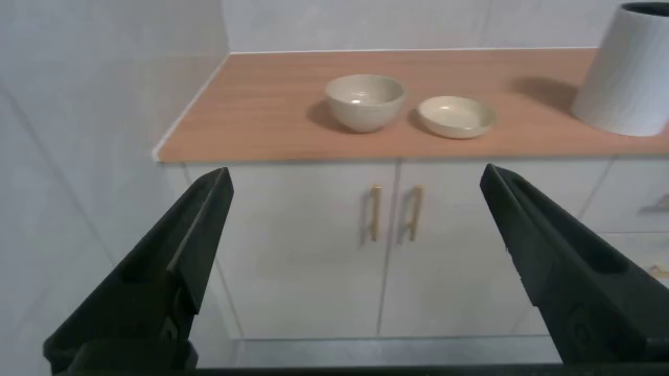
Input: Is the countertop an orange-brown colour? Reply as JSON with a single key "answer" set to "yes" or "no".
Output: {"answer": "yes"}
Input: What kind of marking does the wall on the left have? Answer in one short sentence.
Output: The pale wall has faint grey streaks, a bit like marble.
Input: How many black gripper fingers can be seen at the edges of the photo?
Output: Two fingers
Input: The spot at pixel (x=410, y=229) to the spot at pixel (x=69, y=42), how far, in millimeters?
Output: The distance is about 608 millimeters.
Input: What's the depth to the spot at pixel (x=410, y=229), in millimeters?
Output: About 700 millimeters.
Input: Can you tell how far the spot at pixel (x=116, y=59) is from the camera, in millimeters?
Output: Its depth is about 461 millimeters.
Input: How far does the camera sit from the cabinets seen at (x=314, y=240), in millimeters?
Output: Close to 715 millimeters.
